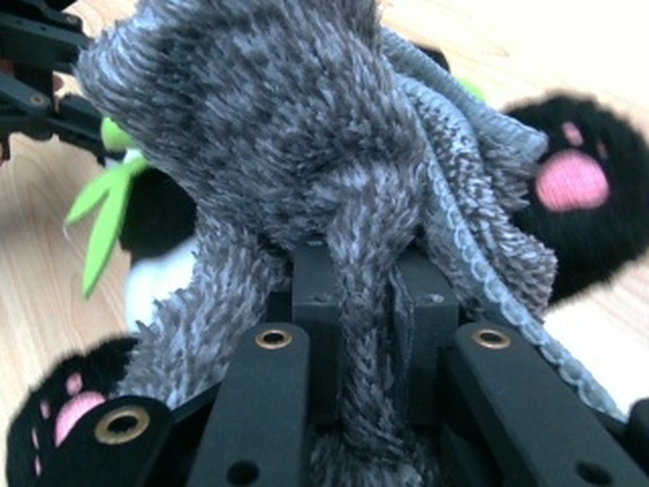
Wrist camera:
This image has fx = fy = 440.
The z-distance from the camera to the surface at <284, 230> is 3.8 in.
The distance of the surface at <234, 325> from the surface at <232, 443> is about 1.7 in.
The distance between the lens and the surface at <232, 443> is 2.0 in.
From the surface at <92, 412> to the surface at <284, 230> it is 2.0 in.
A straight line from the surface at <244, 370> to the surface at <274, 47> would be 2.2 in long.
